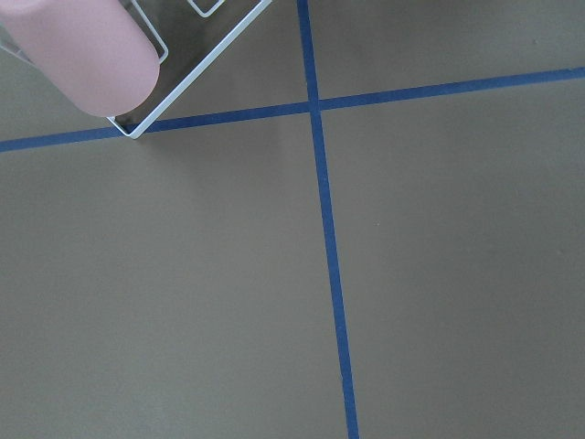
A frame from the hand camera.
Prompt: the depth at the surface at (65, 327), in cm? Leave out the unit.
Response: 39.8

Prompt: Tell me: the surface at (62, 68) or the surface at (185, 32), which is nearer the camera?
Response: surface at (62, 68)

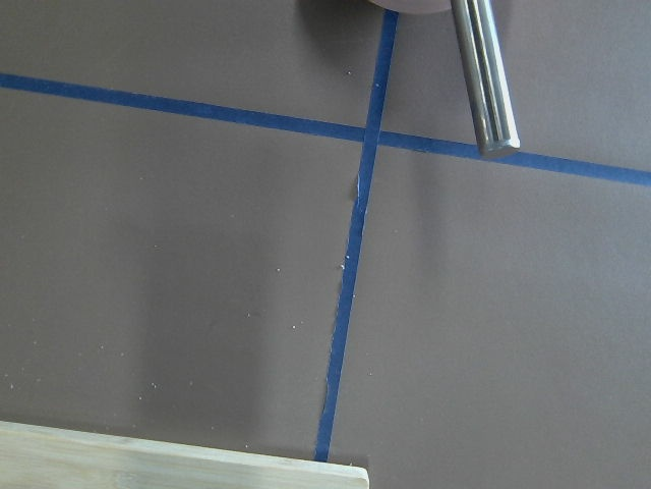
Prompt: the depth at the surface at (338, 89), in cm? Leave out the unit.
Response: 33.5

